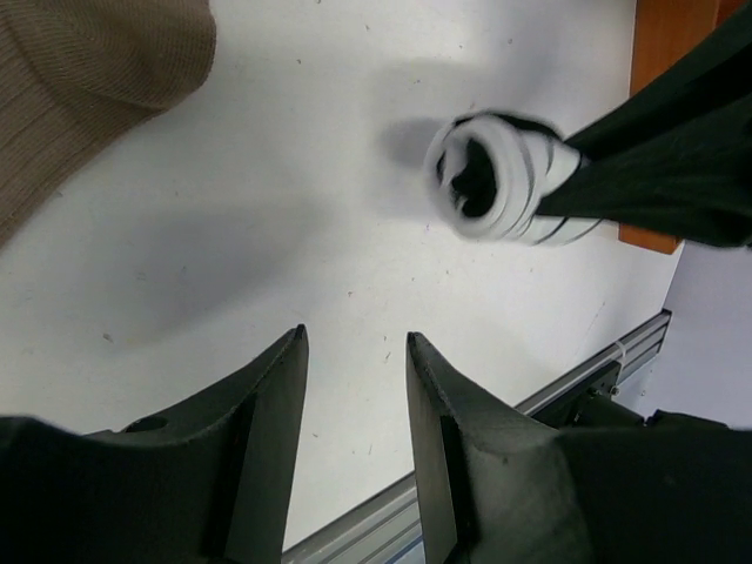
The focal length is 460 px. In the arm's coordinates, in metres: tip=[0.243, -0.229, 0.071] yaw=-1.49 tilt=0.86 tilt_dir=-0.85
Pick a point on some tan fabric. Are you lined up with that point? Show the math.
Tan fabric: pixel (92, 67)
Going straight down, the gripper lands at: (259, 281)
Gap right in the image ≈ -0.049 m
Gap up in the image ≈ 0.080 m
Image right, in the arm's axes = (cos(yaw), sin(yaw)) = (cos(-1.49), sin(-1.49)) = (0.081, -0.997)
Image up, in the arm's axes = (-sin(yaw), cos(yaw)) = (0.997, 0.081)
Move = gap right × image right + gap up × image up = -0.049 × (0.081, -0.997) + 0.080 × (0.997, 0.081) = (0.076, 0.055) m
New position = tip + move = (0.243, -0.229) + (0.076, 0.055) = (0.319, -0.174) m
Distance to move = √(0.076² + 0.055²) = 0.094 m
Lined up (within 0.02 m)? 0.094 ≥ 0.02, so no
